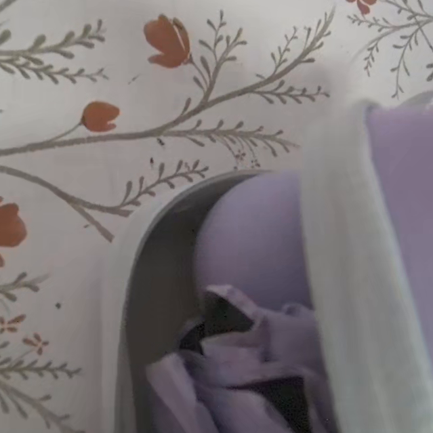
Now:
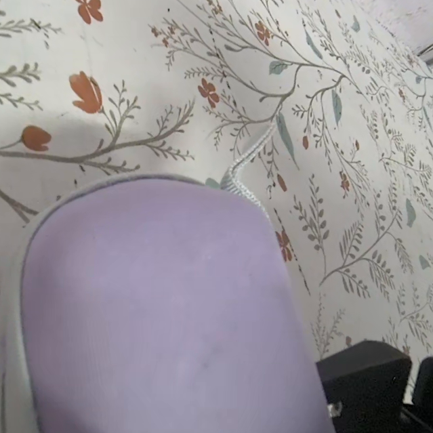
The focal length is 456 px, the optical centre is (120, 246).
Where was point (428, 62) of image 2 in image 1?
out of view
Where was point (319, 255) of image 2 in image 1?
out of view
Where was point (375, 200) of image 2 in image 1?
out of view
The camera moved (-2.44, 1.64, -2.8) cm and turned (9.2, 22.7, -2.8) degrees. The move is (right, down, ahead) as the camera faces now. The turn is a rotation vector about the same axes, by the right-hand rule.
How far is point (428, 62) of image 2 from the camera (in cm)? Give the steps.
In image 1: out of view, so can't triangulate
Depth by eye ≈ 59.3 cm
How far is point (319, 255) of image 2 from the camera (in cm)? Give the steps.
In image 1: out of view, so can't triangulate
Depth by eye ≈ 23.3 cm
